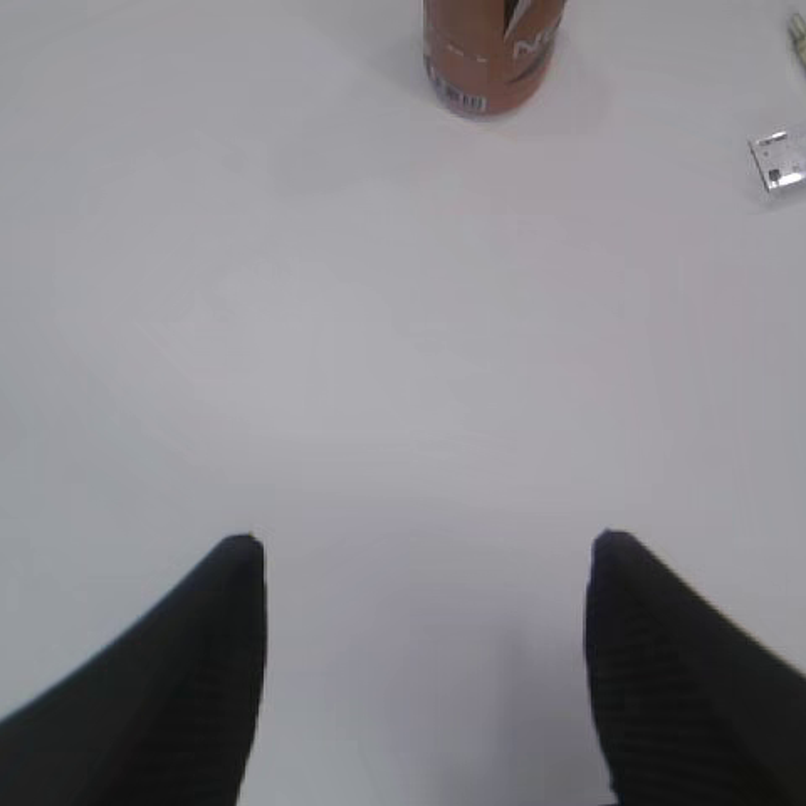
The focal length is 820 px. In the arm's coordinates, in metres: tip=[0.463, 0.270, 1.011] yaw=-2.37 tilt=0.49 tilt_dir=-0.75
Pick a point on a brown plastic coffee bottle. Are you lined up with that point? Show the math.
Brown plastic coffee bottle: pixel (489, 49)
Spot straight below the gripper: (433, 516)
Gap right in the picture ≈ 0.022 m
Gap up in the picture ≈ 0.181 m
Picture right, in the arm's axes = (cos(yaw), sin(yaw)) = (cos(-2.37), sin(-2.37)) = (-0.717, -0.697)
Picture up, in the arm's axes = (-sin(yaw), cos(yaw)) = (0.697, -0.717)
Move = gap right × picture right + gap up × picture up = 0.022 × (-0.717, -0.697) + 0.181 × (0.697, -0.717) = (0.110, -0.145) m
Goal = tip + move = (0.463, 0.270) + (0.110, -0.145) = (0.573, 0.125) m
Length of the move = √(0.110² + (-0.145)²) = 0.182 m
Lined up (within 0.02 m)? 0.182 ≥ 0.02, so no
